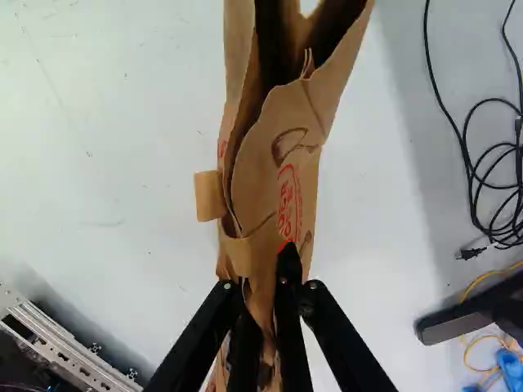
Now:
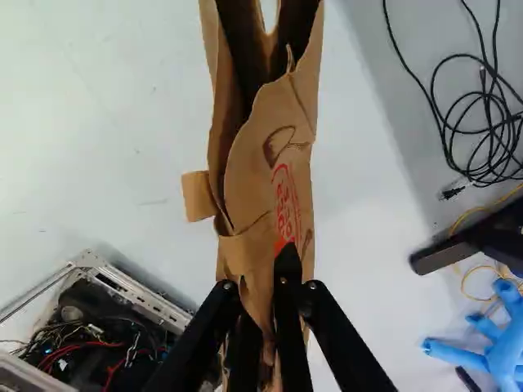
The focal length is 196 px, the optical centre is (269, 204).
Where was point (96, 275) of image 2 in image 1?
[3, 318]
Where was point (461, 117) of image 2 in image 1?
[490, 168]
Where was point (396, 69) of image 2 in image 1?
[429, 103]
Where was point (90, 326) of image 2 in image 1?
out of view
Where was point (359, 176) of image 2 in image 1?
[371, 222]
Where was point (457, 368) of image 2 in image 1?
out of view
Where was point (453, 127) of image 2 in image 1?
[481, 179]
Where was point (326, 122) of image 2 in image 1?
[341, 153]
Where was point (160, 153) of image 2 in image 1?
[120, 160]
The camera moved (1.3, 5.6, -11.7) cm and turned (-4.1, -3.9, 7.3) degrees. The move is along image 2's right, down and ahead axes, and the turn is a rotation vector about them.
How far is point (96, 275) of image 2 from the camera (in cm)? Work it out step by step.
Same point in image 1: (3, 318)
Lens distortion: too large to triangulate
Depth by eye: about 47.4 cm
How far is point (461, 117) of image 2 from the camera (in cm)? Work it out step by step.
Same point in image 1: (490, 168)
Lens distortion: too large to triangulate
Depth by eye: about 51.4 cm
